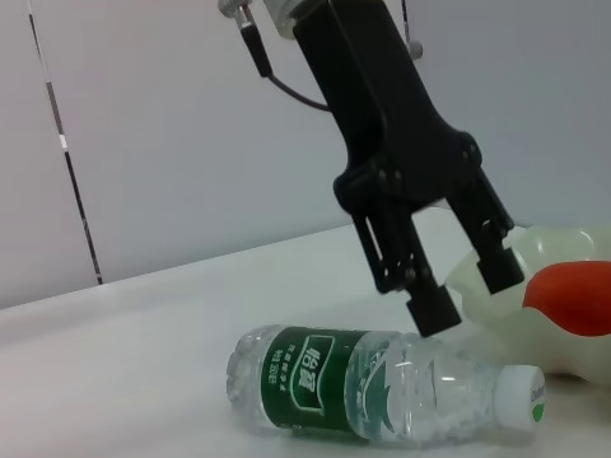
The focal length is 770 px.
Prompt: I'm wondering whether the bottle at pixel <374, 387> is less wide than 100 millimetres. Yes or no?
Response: yes

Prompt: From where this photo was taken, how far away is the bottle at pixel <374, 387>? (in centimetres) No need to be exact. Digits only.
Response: 40

